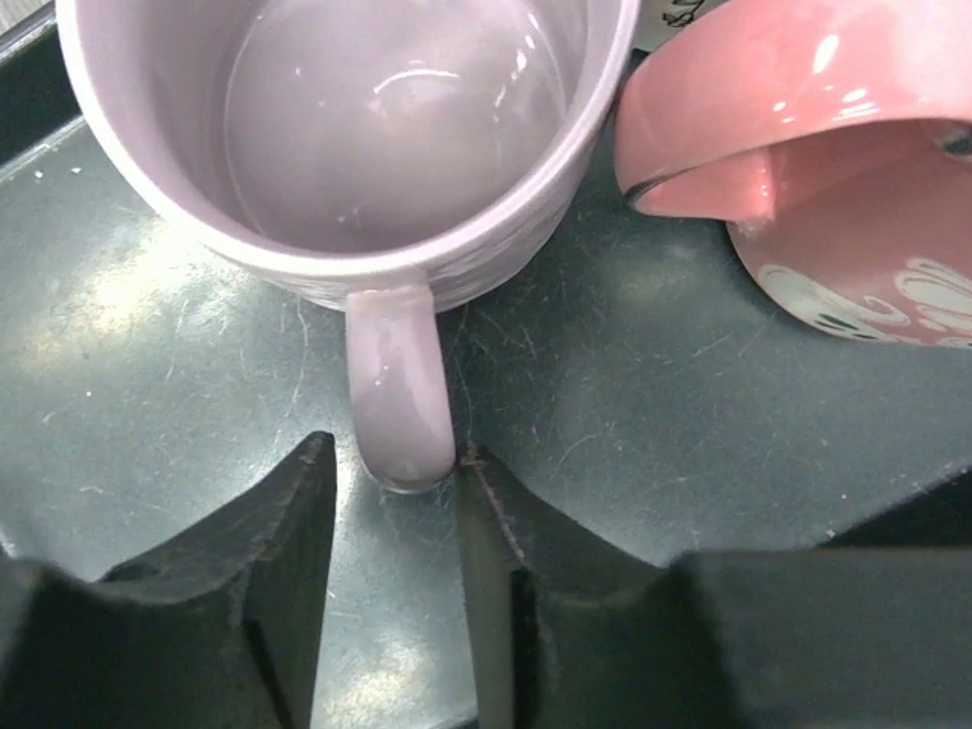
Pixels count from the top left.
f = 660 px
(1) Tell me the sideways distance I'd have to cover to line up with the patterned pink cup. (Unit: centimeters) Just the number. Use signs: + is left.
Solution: -5.2
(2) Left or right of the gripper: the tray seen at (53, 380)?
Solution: left
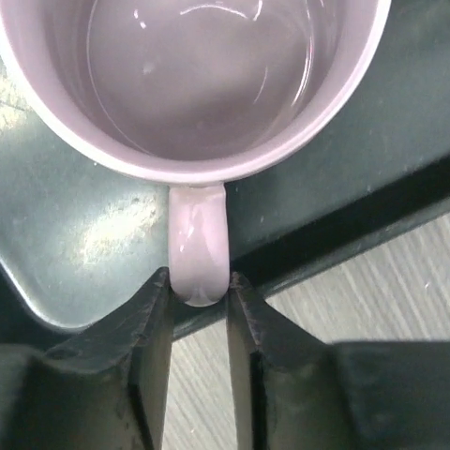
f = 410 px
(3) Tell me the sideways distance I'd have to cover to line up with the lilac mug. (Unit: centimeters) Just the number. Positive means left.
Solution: +0.6
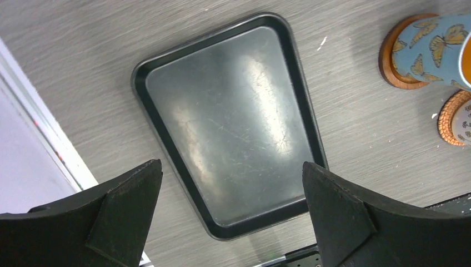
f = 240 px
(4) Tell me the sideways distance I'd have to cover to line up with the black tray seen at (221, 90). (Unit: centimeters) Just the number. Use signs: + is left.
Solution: +1.9
